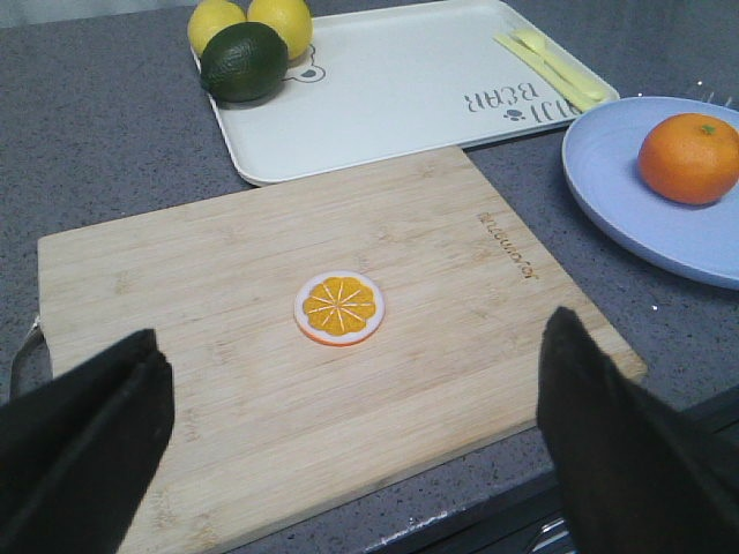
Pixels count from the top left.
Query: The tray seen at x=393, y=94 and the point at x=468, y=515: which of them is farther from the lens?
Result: tray seen at x=393, y=94
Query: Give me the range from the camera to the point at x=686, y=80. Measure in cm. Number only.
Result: 60.1
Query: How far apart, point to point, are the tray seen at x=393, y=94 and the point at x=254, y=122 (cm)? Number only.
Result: 13.9
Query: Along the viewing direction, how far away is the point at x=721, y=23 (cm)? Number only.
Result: 70.0
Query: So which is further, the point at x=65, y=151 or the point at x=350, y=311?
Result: point at x=65, y=151
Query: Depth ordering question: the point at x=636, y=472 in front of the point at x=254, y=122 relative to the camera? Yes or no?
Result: yes
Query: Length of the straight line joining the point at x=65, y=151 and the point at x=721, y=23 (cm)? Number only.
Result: 74.7
